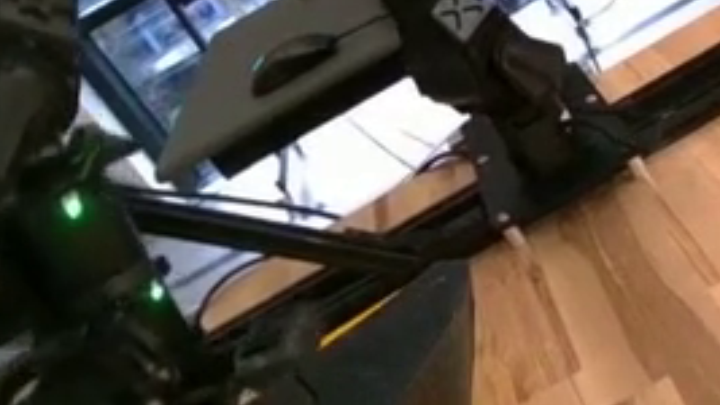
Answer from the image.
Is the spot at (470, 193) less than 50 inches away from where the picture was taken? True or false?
True.
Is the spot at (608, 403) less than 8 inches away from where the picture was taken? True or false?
False.
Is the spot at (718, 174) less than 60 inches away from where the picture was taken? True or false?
True.
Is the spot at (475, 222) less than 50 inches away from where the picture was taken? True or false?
True.
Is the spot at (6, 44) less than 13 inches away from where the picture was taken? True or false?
False.
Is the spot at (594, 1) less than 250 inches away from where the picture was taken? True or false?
True.
